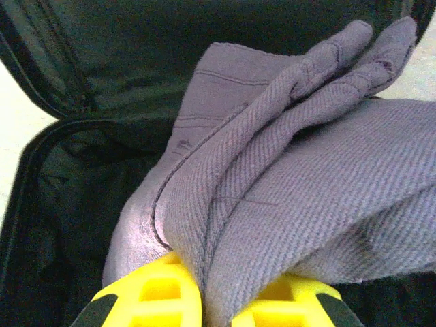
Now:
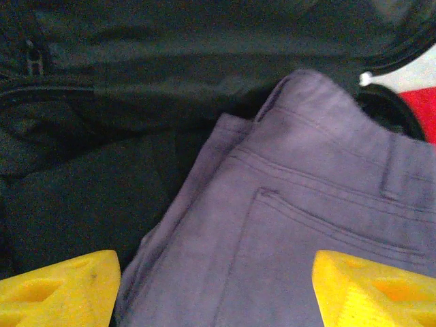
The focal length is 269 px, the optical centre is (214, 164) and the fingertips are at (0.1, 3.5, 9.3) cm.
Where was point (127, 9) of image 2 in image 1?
[139, 69]
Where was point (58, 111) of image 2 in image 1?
[98, 137]
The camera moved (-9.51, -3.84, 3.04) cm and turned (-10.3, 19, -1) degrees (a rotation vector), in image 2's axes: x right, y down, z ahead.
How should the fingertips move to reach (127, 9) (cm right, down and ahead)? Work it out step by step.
Same point in image 1: (139, 69)
Lens distortion: small
Without the rotation = (139, 69) rotated by (10.3, -19, 1) degrees = (17, -17)
Disparity in x = 17 − 127 = -110 px
Pixels from centre = 17 − 214 = -197 px
Depth = (focal length × move right − pixels from centre × move ahead) ÷ disparity = (269 × (-9.51) − (-197) × 3.04) ÷ (-110) = (-2558.19 − (-598.88)) ÷ (-110) = -1959.31 ÷ (-110) = 17.8 cm
Right of the camera ≈ -5.9 cm
Down from the camera ≈ -10.4 cm
From the fingertips = (right, down, depth) − fingertips = (-5.9, -10.4, 17.8) − (0.1, 3.5, 9.3) = (-6.0, -13.9, 8.5) cm
Would closing now pinch that exact spot? no
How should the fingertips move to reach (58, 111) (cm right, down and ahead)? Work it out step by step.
Same point in image 1: (98, 137)
Lens distortion: small
Without the rotation = (98, 137) rotated by (10.3, -19, 1) degrees = (-39, 69)
Disparity in x = -39 − 58 = -97 px
Pixels from centre = -39 − 214 = -253 px
Depth = (focal length × move right − pixels from centre × move ahead) ÷ disparity = (269 × (-9.51) − (-253) × 3.04) ÷ (-97) = (-2558.19 − (-769.12)) ÷ (-97) = -1789.07 ÷ (-97) = 18.4 cm
Right of the camera = (x − centre x) × depth ÷ focal length = (58 − 214) × 18.4 ÷ 269 = -10.7 cm
Down from the camera = (y − centre y) × depth ÷ focal length = (111 − 164) × 18.4 ÷ 269 = -3.6 cm
From the fingertips = (right, down, depth) − fingertips = (-10.7, -3.6, 18.4) − (0.1, 3.5, 9.3) = (-10.8, -7.1, 9.1) cm
Would closing now pinch that exact spot? no
